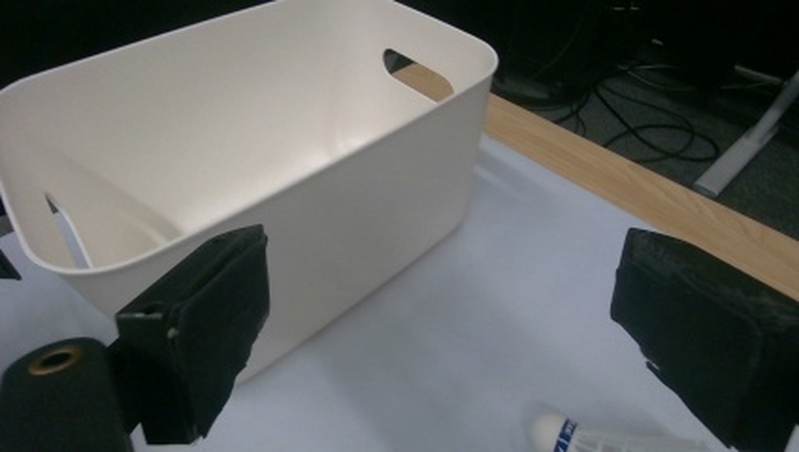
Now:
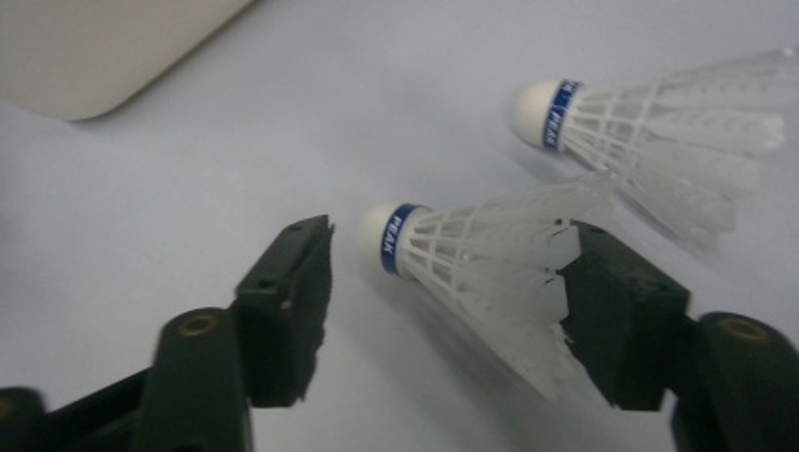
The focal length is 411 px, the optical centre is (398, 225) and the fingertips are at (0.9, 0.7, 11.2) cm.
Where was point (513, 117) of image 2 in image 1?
[529, 433]
